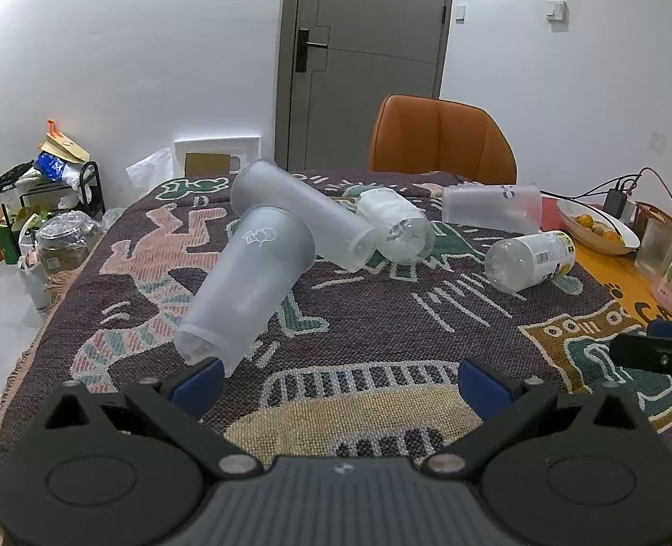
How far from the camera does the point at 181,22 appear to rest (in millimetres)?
1247

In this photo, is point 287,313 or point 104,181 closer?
point 287,313

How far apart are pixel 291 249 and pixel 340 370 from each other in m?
0.110

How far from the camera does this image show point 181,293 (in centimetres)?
33.1

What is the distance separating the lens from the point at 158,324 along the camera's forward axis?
11.39 inches

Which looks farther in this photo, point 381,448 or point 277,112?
point 277,112

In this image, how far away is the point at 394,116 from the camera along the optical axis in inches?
33.43

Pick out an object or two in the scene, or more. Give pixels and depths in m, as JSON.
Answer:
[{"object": "orange chair", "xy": [442, 139], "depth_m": 0.932}, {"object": "yellow label", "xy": [531, 259], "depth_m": 0.343}]

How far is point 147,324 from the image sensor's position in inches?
11.32

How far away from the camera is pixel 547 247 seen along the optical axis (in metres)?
0.358

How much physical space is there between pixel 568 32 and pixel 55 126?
90.95 inches

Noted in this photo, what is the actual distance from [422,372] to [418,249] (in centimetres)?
15.5

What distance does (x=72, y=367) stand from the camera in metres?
0.232

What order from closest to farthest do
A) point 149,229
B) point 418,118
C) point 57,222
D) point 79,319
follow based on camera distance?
point 79,319 < point 149,229 < point 418,118 < point 57,222

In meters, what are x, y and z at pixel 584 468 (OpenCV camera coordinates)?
(0.047, 0.037, 0.047)

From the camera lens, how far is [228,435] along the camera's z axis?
0.693 feet

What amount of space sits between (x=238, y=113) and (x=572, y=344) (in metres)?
1.706

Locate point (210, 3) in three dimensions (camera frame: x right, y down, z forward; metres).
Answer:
(-0.589, -1.258, 1.228)
